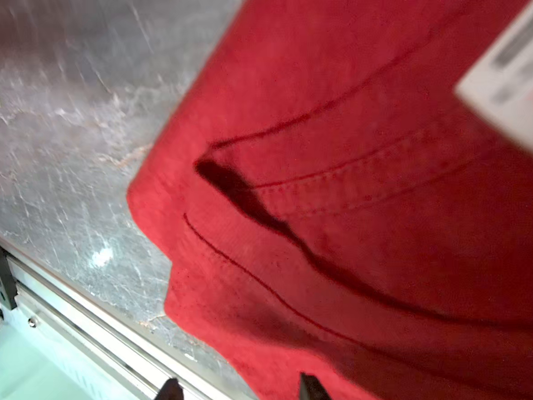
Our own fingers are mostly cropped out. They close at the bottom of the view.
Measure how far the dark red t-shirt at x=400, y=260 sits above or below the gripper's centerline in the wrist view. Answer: In the end effector frame, the vertical misalignment between the approach axis and the dark red t-shirt is 4.0 cm up.
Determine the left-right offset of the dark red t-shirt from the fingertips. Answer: To line the gripper up with the dark red t-shirt, it needs to move 4.6 cm right.
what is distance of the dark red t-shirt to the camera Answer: Seen from the camera, the dark red t-shirt lies at a depth of 8.7 cm.
